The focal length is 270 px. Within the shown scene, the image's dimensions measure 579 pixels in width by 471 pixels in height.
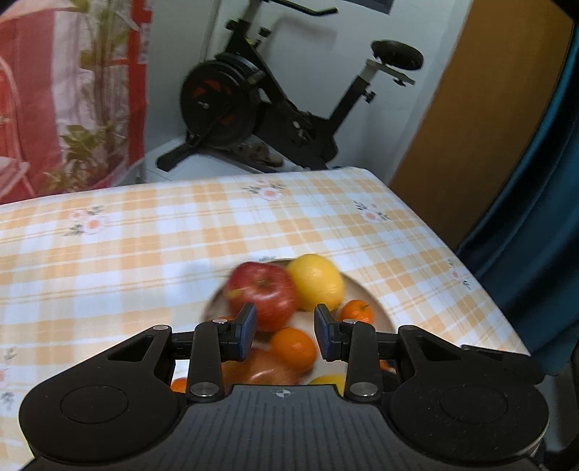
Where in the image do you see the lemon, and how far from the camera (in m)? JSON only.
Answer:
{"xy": [317, 281], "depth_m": 0.250}

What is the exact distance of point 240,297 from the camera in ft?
0.709

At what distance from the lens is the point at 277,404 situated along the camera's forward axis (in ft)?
0.181

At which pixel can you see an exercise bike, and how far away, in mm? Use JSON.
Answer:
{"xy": [253, 109], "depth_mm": 1091}

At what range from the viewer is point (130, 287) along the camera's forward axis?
9.85 inches

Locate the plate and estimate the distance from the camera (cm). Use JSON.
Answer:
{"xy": [376, 308], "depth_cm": 27.5}

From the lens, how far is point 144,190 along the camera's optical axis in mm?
359

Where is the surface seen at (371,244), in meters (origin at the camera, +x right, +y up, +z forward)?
(0.131, 0.002, 0.387)

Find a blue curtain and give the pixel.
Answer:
(536, 217)

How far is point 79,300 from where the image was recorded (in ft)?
0.719

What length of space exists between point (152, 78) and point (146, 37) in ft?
1.766

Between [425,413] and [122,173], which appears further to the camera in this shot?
[122,173]

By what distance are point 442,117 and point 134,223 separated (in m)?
0.755

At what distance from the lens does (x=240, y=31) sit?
87.7 cm

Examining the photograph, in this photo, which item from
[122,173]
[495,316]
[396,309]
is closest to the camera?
[396,309]

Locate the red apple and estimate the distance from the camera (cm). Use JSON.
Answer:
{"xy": [264, 290], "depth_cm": 21.9}

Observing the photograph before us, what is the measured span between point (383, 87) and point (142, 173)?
1.125 meters

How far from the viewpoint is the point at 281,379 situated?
0.553ft

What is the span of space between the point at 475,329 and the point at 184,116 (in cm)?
146.8

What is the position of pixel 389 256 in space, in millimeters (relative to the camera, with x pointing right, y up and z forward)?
(155, -15, 377)

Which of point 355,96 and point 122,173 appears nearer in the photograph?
point 122,173

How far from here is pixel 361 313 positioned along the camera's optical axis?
0.257m
